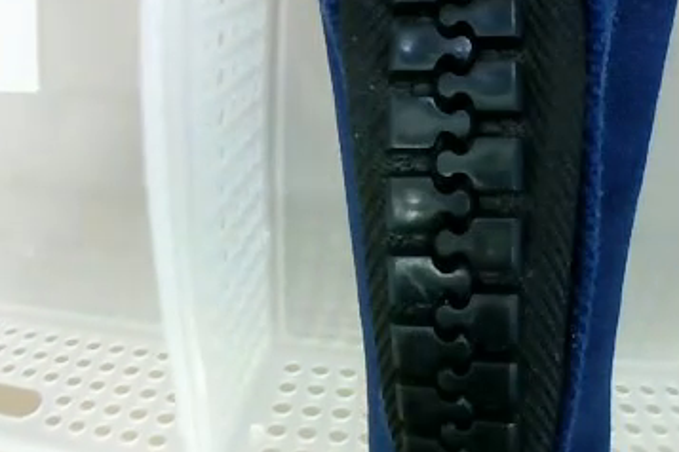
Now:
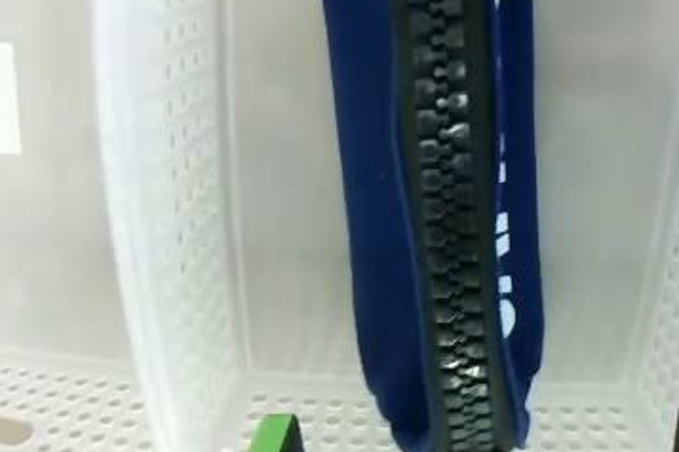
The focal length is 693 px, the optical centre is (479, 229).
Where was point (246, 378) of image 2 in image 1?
[279, 346]
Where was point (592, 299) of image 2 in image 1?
[658, 272]
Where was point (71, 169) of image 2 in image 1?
[93, 111]
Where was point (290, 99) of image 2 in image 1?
hidden
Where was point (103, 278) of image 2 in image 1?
[123, 232]
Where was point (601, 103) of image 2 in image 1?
out of view
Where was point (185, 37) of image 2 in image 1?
out of view
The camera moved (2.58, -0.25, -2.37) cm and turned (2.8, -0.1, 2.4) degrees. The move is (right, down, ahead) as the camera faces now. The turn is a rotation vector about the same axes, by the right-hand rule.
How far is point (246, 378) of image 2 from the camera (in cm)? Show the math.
Same point in image 1: (279, 346)
Lens distortion: too large to triangulate
Depth ≈ 30.6 cm
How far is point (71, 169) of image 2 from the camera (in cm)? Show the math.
Same point in image 1: (93, 111)
Lens distortion: too large to triangulate
Depth ≈ 26.6 cm
